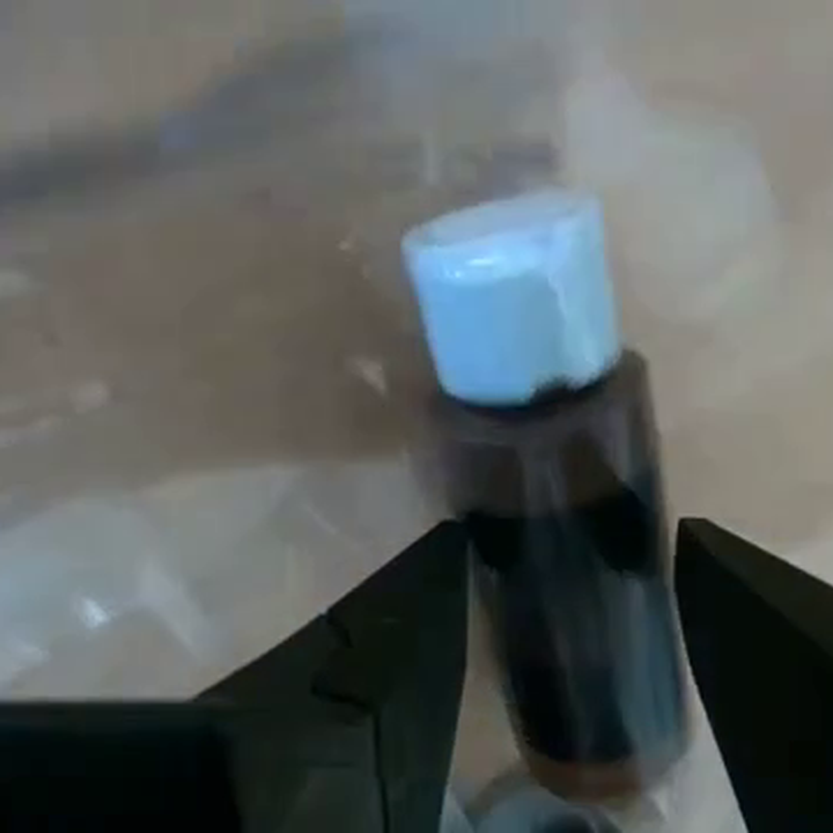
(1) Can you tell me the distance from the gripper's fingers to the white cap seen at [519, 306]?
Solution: ~3.9 centimeters
